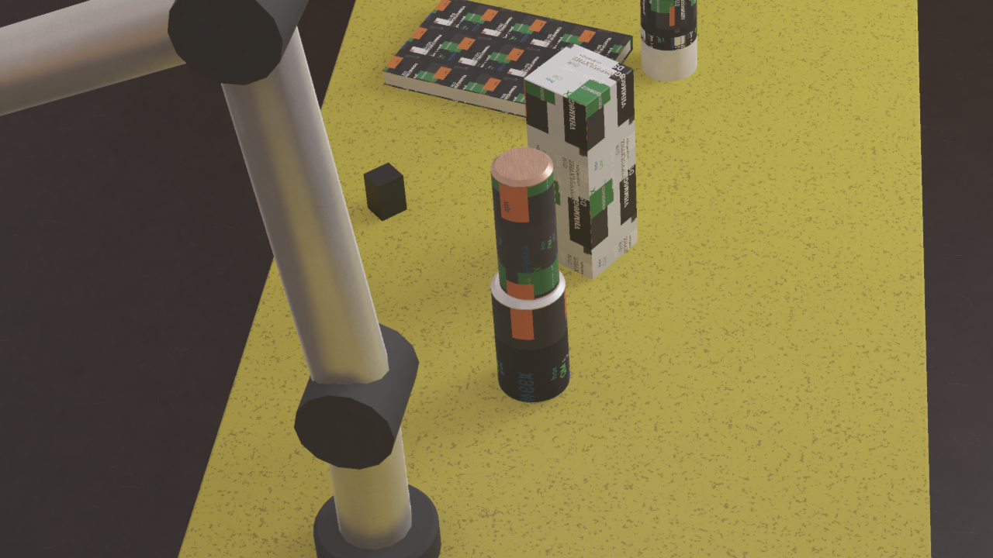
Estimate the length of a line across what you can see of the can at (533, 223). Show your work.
Physical size ~ 5.1 cm
Edge pixels: (495, 225), (555, 222)
Size in the image = sqrt((555 - 495)**2 + (225 - 222)**2) = 60 px
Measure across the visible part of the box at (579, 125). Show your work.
Physical size ~ 22.6 cm
Edge pixels: (577, 45), (583, 274)
Size in the image = sqrt((583 - 577)**2 + (274 - 45)**2) = 229 px
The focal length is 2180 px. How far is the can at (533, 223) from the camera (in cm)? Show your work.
Distance = focal length * physical size / size in the image = 2180 * 5.1 / 60 = 185.3 cm
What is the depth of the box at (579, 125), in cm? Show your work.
Distance = focal length * physical size / size in the image = 2180 * 22.6 / 229 = 215.1 cm
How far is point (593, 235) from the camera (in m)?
2.07
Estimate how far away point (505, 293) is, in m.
1.91
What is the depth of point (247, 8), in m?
1.45
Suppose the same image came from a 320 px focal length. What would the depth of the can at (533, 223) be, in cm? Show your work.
Distance = focal length * physical size / size in the image = 320 * 5.1 / 60 = 27.2 cm
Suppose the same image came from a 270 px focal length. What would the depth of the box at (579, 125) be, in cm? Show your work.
Distance = focal length * physical size / size in the image = 270 * 22.6 / 229 = 26.6 cm
